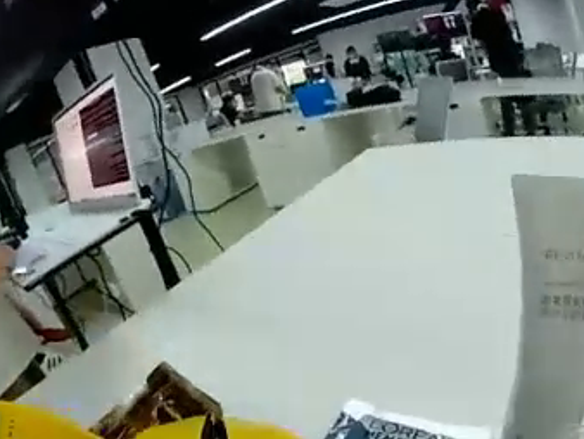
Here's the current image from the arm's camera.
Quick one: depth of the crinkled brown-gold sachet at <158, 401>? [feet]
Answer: 0.4 ft
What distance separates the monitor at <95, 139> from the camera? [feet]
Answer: 2.0 ft
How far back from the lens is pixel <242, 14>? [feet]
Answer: 15.5 ft
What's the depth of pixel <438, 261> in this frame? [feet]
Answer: 1.4 ft
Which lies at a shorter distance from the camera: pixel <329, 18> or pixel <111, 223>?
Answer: pixel <111, 223>
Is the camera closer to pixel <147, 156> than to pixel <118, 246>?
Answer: no
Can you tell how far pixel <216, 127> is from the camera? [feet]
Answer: 13.9 ft
